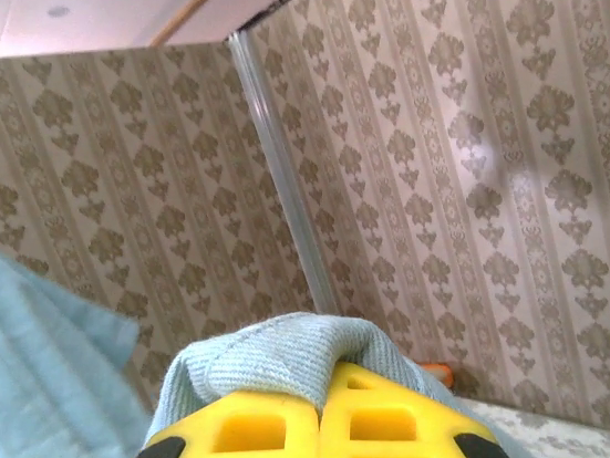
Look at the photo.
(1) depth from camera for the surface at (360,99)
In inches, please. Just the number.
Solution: 34.9
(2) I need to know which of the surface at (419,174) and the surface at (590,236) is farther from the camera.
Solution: surface at (419,174)
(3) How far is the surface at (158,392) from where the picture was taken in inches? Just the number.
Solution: 34.9
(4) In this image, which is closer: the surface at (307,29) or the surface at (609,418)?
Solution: surface at (609,418)
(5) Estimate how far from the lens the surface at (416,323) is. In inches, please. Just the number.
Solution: 39.3
